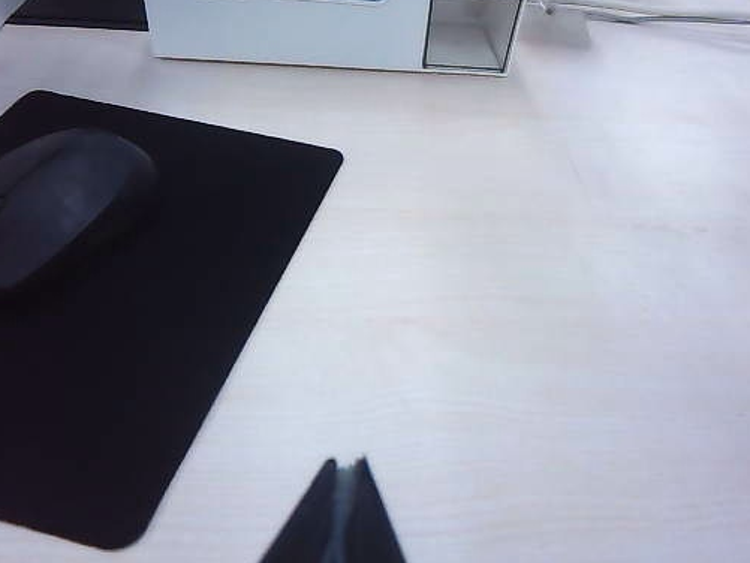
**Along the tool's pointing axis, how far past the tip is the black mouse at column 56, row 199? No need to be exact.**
0.17 m

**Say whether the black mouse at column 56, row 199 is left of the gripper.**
yes

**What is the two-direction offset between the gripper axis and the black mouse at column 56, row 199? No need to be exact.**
0.13 m left, then 0.06 m down

